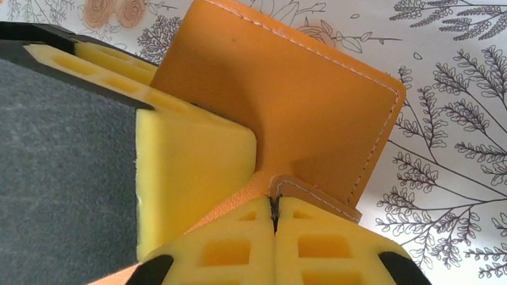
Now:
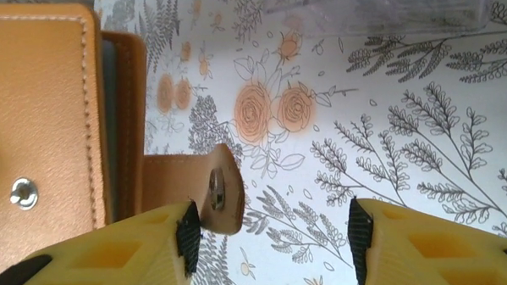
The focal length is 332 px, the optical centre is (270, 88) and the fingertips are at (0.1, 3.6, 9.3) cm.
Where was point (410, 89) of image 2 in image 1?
[465, 49]
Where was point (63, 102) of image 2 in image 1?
out of view
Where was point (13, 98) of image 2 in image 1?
out of view
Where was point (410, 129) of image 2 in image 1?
[458, 88]
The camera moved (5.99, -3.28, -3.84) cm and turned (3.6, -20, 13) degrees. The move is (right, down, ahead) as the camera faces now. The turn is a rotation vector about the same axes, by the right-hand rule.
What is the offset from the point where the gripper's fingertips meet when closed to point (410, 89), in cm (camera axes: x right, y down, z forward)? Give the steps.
In image 1: (465, 49)
Lens distortion: small
Without the rotation = (465, 49) rotated by (-3.6, 20, -13) degrees = (648, -12)
Disparity in x = 648 - 410 = 238 px
Pixels from centre = 648 - 270 = 378 px
Depth = (focal length × move right - pixels from centre × move ahead) / disparity = (332 × 5.99 - 378 × (-3.84)) / 238 = (1988.68 - (-1451.52)) / 238 = 3440.2 / 238 = 14.5 cm
Right of the camera = (x - centre x) × depth / focal length = (410 - 270) × 14.5 / 332 = 6.1 cm
Down from the camera = (y - centre y) × depth / focal length = (89 - 88) × 14.5 / 332 = 0.0 cm
Offset = (right, down, depth) - fingertips = (6.1, 0.0, 14.5) - (0.1, 3.6, 9.3) = (6.0, -3.6, 5.2) cm
Would the fingertips close on that exact spot? no
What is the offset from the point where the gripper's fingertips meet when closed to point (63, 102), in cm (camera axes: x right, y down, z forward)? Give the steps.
In image 1: out of view, so can't triangulate
Depth by eye ≈ 8.3 cm
Right of the camera = (x - centre x) × depth / focal length = (63 - 270) × 8.3 / 332 = -5.2 cm
Down from the camera = (y - centre y) × depth / focal length = (102 - 88) × 8.3 / 332 = 0.4 cm
Offset = (right, down, depth) - fingertips = (-5.2, 0.4, 8.3) - (0.1, 3.6, 9.3) = (-5.3, -3.2, -1.0) cm
Would the fingertips close on that exact spot? no
